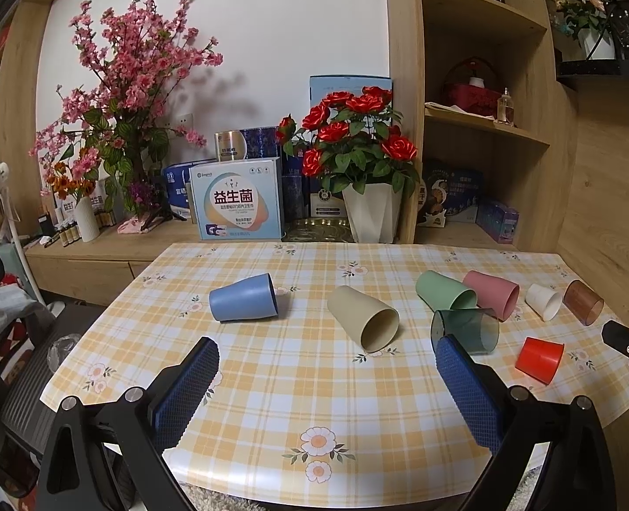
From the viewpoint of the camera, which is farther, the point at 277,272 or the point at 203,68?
the point at 203,68

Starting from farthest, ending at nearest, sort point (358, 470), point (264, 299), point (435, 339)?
point (264, 299) → point (435, 339) → point (358, 470)

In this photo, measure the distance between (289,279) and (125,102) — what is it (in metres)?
0.868

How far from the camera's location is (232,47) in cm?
77.6

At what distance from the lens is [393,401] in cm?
29.0

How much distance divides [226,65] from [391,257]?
0.927 m

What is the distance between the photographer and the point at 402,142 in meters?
0.528

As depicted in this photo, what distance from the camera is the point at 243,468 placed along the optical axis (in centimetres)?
21.4

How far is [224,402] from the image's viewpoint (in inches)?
11.49

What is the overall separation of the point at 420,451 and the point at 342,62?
1.060 metres

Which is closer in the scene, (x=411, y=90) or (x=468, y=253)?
(x=411, y=90)

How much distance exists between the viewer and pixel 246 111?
0.898m

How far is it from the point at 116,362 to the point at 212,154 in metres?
0.882

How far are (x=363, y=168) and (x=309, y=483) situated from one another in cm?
53.1

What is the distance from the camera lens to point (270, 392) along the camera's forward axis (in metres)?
0.311

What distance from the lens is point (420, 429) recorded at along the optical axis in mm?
248

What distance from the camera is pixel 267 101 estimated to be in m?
0.875

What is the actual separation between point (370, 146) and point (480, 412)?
574mm

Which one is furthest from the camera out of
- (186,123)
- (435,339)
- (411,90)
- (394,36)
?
(186,123)

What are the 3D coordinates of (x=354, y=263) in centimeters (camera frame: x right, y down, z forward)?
(9.1, 1.7, 60.9)

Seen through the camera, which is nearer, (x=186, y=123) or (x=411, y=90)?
(x=411, y=90)

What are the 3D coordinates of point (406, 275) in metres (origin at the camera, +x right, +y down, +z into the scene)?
(0.197, 0.042, 0.555)

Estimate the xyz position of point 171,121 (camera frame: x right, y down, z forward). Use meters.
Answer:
(-0.610, -0.566, 0.926)
